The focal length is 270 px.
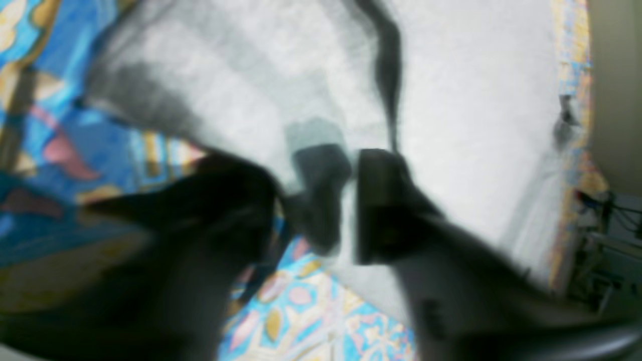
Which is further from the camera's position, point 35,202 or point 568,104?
point 568,104

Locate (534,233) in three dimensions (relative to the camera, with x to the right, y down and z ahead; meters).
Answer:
(0.370, 0.090, 0.480)

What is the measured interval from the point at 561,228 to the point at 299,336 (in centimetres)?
80.1

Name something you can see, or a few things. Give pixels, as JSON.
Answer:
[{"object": "shirt", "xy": [477, 101]}]

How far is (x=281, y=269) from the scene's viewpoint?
0.122m

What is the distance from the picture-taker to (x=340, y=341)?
166 millimetres

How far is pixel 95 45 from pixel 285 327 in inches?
5.21

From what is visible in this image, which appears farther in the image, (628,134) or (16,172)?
(628,134)

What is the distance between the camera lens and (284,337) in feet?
0.448

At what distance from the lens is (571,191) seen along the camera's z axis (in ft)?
2.205

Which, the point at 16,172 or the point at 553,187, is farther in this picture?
the point at 553,187

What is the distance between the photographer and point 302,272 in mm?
133

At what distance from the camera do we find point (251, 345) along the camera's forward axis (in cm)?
12.5

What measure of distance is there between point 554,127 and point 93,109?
1.857 feet

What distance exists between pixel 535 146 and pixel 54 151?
46.8 cm

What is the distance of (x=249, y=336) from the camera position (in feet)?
0.404

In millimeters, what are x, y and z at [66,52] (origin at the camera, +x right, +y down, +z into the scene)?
(-64, -33, 66)

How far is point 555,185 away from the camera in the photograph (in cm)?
52.0
